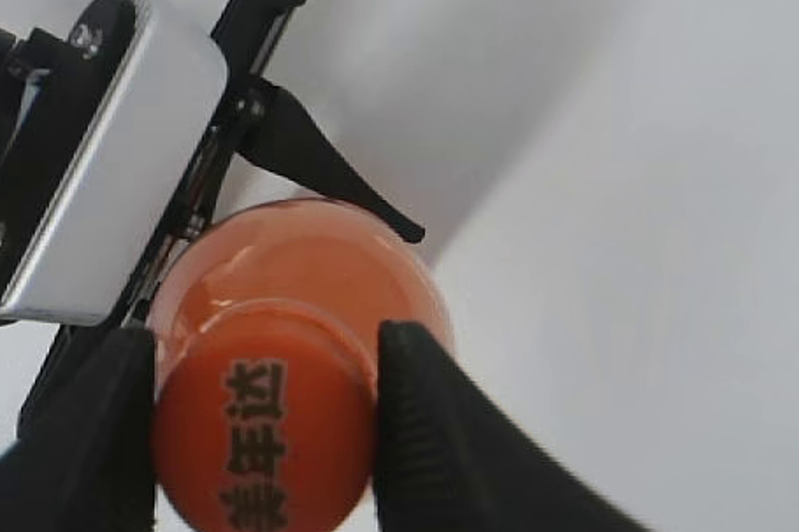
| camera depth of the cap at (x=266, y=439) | 0.11 metres. |
